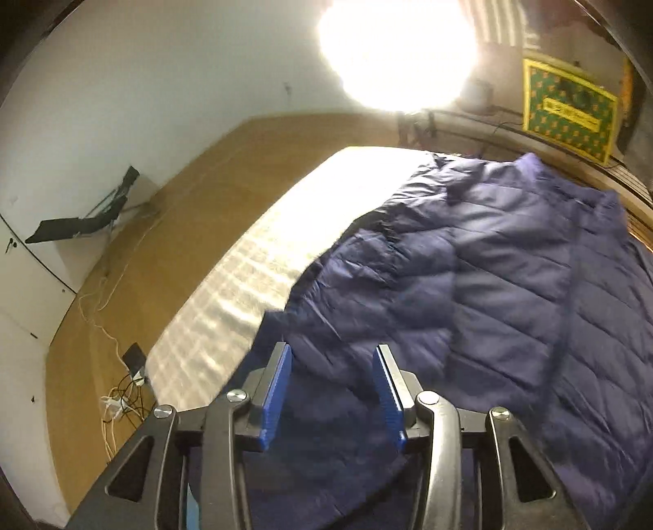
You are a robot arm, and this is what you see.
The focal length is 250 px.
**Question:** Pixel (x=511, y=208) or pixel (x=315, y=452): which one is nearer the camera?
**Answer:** pixel (x=315, y=452)

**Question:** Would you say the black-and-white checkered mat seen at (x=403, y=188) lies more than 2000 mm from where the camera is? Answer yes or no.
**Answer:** not found

